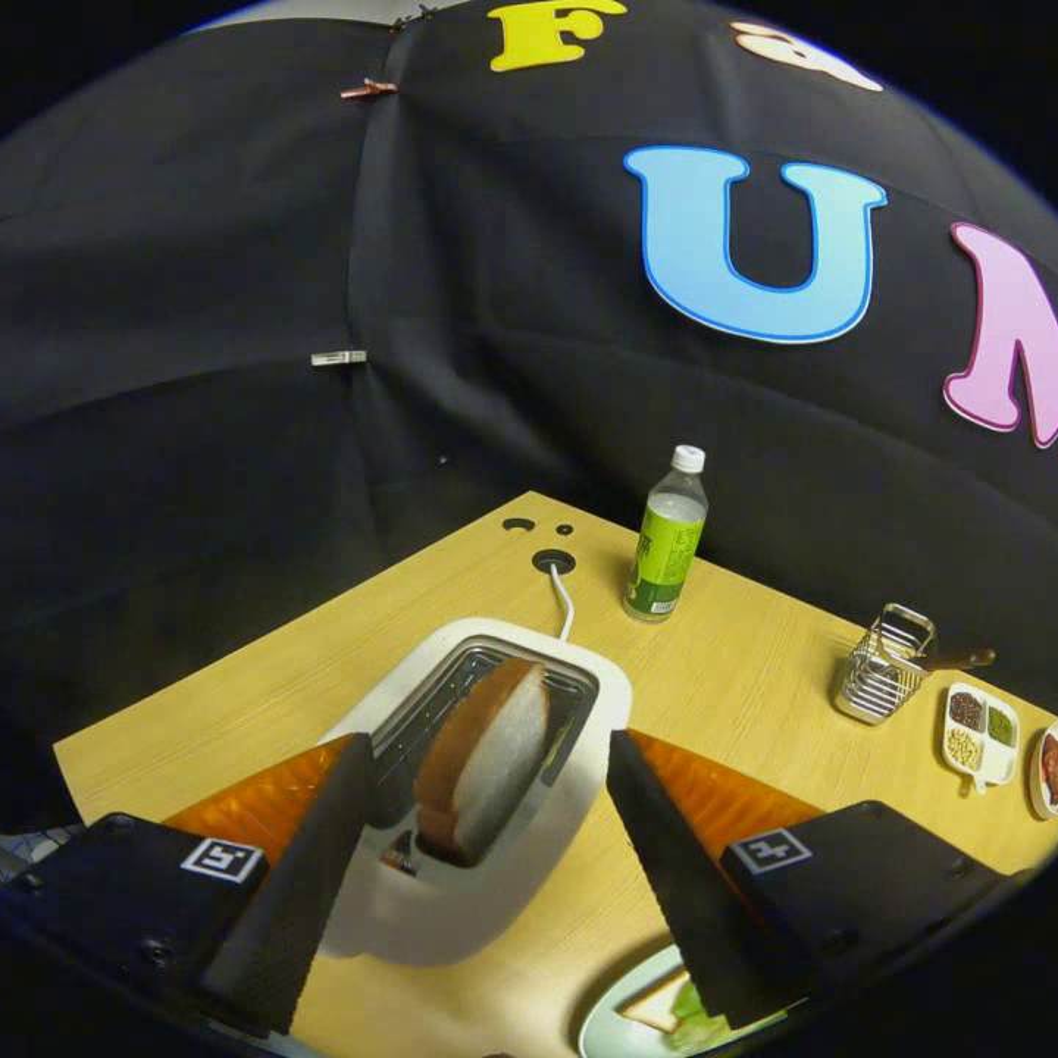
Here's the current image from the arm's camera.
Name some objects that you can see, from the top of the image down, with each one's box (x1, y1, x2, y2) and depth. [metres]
1. green plastic bottle: [625, 445, 708, 622]; 0.446 m
2. metal wire basket: [835, 604, 935, 724]; 0.355 m
3. white divided dish: [319, 617, 632, 965]; 0.132 m
4. bread slice: [413, 658, 550, 866]; 0.138 m

